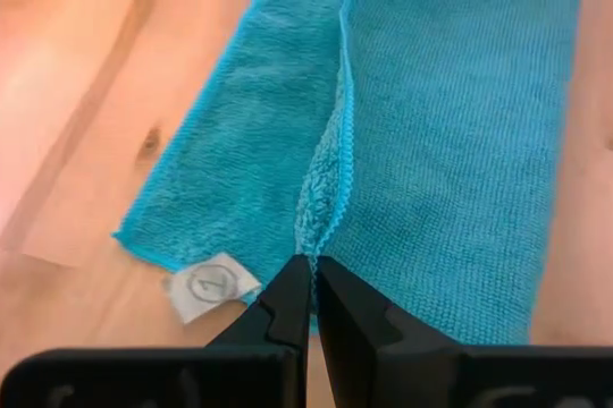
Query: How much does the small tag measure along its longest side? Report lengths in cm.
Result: 3.3
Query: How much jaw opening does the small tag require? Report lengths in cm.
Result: 1.9
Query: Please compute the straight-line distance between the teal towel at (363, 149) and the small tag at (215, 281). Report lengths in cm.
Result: 9.2
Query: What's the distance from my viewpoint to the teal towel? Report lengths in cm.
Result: 17.5
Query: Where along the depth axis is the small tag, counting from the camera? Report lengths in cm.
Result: 15.4
